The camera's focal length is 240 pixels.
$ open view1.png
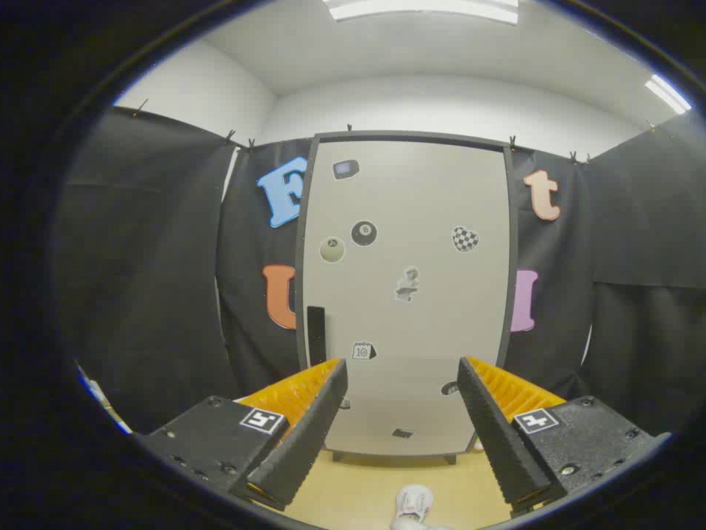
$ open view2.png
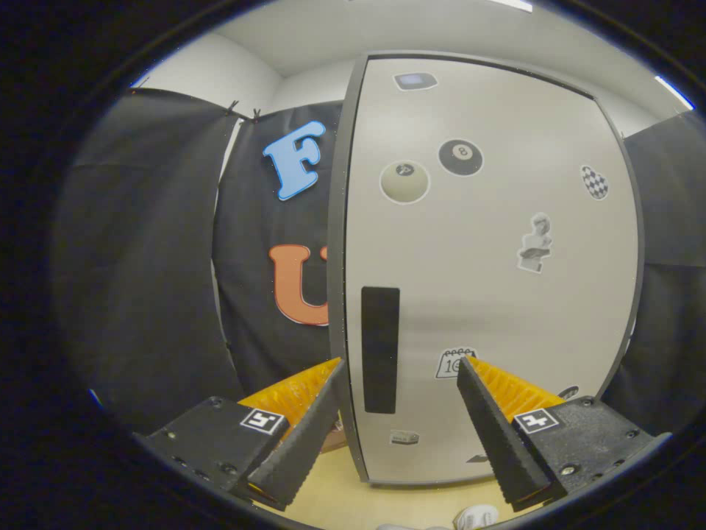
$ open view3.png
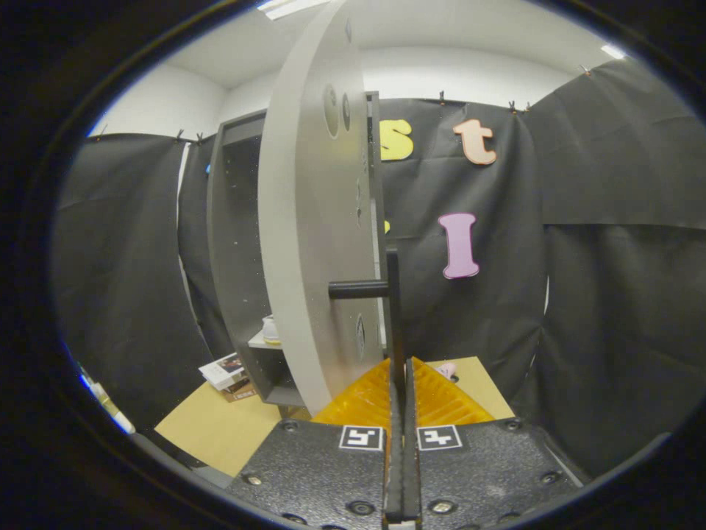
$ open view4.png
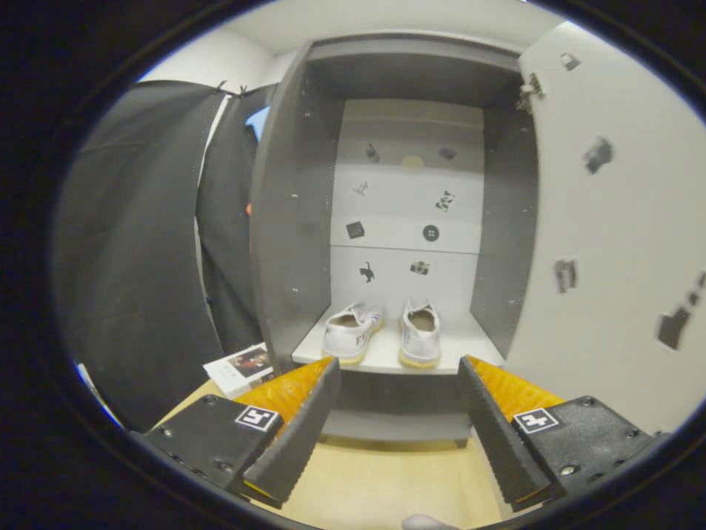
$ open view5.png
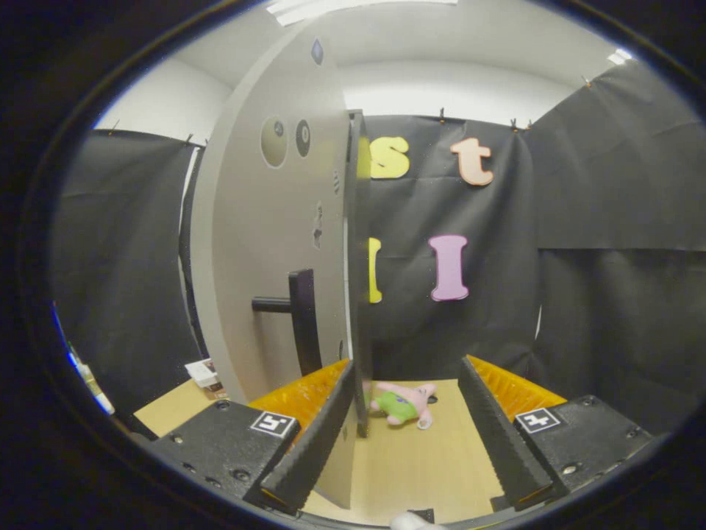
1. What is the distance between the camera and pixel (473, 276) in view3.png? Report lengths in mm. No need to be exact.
351 millimeters.
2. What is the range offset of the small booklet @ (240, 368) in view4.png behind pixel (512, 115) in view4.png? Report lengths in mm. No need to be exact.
274 millimeters.
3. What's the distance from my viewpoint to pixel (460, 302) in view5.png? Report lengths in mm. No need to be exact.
978 millimeters.
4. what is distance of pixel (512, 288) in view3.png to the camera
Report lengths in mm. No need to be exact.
342 millimeters.
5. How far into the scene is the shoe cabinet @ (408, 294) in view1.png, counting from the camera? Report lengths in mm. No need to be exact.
379 millimeters.
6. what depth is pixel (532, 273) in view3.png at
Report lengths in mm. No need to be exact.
328 millimeters.
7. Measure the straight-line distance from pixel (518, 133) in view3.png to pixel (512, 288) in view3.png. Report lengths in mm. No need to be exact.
334 millimeters.
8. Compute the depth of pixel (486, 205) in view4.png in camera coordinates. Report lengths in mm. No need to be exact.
470 millimeters.
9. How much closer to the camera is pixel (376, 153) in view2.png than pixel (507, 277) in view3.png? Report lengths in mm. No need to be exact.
140 millimeters.
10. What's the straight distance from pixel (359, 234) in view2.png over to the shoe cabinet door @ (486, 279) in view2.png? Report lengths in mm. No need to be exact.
122 millimeters.
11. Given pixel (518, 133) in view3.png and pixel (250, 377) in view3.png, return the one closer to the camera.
Pixel (250, 377) in view3.png.
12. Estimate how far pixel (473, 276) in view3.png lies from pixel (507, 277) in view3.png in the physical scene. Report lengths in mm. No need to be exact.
62 millimeters.
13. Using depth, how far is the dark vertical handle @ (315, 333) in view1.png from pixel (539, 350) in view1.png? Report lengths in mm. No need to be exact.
1012 millimeters.
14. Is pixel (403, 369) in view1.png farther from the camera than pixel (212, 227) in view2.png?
No.
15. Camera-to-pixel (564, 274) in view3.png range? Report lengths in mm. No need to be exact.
282 millimeters.
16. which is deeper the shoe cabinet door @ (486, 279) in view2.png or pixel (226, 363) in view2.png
Pixel (226, 363) in view2.png.
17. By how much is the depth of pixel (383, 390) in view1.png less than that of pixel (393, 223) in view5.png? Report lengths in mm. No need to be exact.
679 millimeters.
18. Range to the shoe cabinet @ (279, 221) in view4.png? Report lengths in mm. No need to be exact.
327 millimeters.
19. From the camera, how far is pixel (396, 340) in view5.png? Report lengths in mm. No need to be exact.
1050 millimeters.
